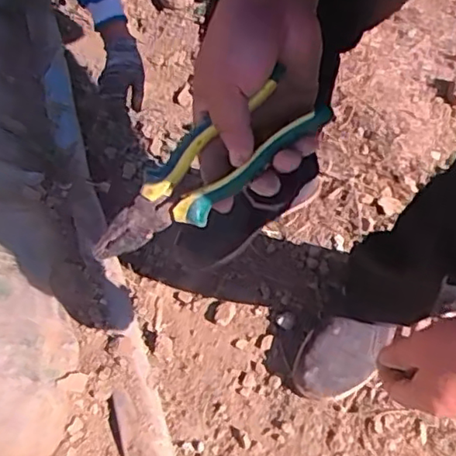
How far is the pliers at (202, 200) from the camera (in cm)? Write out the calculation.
Edges: (96, 253), (331, 110)
Actual span across the view ≈ 20.4 cm
Span in pixels = √((331 − 96)² + (253 − 110)²) = 275 px
Focal length ≈ 590 px
Depth = focal length × actual span / span in pixels = 590 × 20.4 / 275 = 43.8 cm
